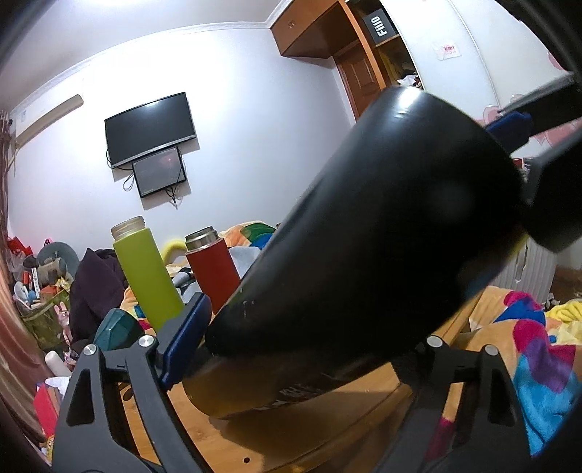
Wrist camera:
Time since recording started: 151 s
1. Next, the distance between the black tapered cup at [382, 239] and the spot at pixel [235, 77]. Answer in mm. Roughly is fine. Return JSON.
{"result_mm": 2213}
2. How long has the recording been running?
151 seconds
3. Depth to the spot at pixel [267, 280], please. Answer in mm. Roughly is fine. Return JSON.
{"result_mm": 65}
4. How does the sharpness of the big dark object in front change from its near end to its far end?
It is blurry at the end nearest the camera at upper right and sharper toward the lower left.
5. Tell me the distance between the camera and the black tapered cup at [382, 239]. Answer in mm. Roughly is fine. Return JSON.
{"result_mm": 43}
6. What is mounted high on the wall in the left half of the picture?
It is a flat black screen, with a smaller dark screen just below it.
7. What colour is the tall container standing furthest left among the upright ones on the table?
Light green
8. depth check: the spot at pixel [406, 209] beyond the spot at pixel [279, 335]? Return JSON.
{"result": false}
